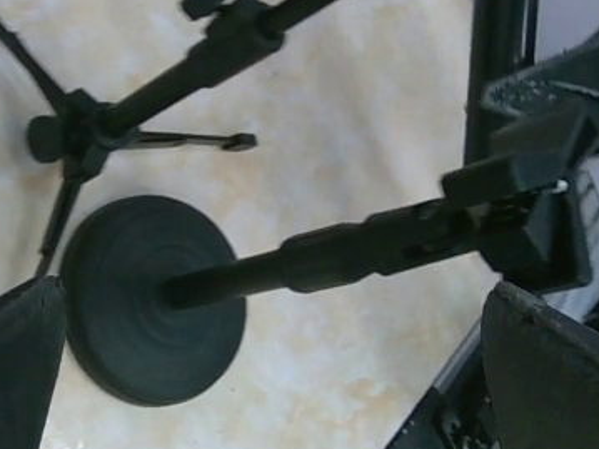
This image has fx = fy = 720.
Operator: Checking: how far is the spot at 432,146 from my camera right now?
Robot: Approx. 60.6 cm
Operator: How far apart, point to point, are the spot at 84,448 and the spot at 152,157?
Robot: Approx. 15.7 cm
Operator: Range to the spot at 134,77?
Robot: Approx. 40.3 cm
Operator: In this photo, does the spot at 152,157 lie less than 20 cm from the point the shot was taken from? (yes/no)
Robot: No
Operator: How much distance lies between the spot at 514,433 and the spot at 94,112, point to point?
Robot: Approx. 25.4 cm
